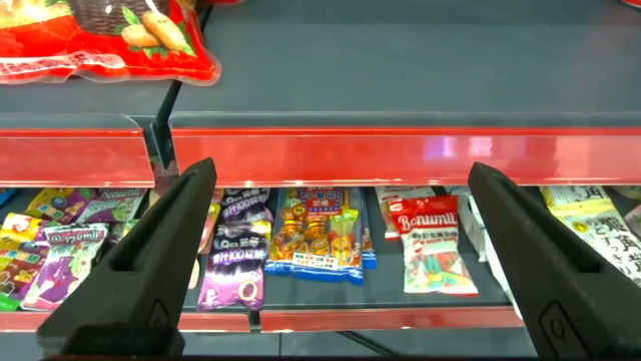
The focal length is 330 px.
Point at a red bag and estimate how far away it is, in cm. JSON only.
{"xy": [107, 40], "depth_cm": 21.4}
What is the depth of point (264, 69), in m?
0.23
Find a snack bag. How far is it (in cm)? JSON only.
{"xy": [424, 216], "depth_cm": 58.6}
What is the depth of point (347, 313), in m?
0.51
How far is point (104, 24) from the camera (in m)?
0.21
